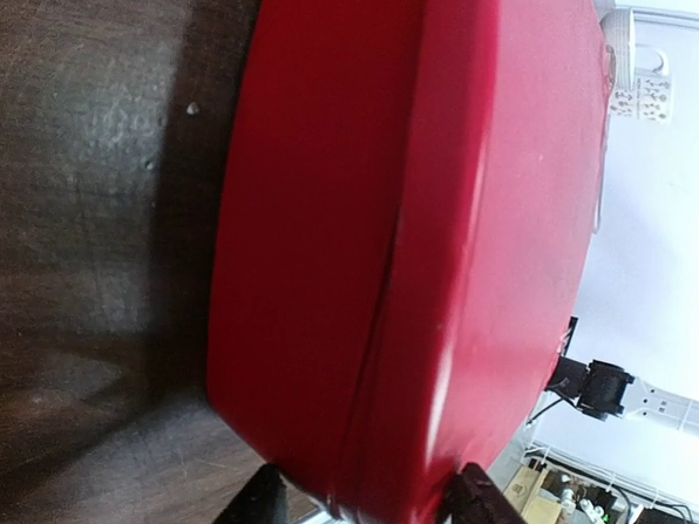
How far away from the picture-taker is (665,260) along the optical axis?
2.000 ft

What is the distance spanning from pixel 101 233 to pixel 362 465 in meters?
0.075

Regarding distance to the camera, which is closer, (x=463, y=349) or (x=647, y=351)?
(x=463, y=349)

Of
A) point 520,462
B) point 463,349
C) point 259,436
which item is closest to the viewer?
point 463,349

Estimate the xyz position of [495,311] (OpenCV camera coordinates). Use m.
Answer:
(0.029, 0.010, 0.075)

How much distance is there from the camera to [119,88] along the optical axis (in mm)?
73

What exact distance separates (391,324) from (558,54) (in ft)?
0.279

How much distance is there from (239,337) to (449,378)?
0.165ft

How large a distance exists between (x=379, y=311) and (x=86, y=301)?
6.8cm

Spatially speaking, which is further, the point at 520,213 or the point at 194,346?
the point at 194,346

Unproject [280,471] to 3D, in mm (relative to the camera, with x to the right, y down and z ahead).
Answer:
(-17, 50, 84)

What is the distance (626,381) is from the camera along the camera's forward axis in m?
0.467

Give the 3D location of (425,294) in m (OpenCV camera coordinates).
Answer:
(0.012, 0.005, 0.060)

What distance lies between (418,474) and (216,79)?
0.100 meters

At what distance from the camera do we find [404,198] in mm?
62

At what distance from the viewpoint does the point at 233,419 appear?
0.092 metres

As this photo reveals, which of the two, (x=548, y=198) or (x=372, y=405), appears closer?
(x=372, y=405)

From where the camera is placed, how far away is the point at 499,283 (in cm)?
7.4

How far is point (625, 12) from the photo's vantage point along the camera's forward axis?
0.325 metres

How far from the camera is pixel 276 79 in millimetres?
82

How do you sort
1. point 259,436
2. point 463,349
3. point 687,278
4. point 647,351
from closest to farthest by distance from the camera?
1. point 463,349
2. point 259,436
3. point 687,278
4. point 647,351

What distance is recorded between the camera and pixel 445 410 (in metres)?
0.064

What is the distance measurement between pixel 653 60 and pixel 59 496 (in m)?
0.766
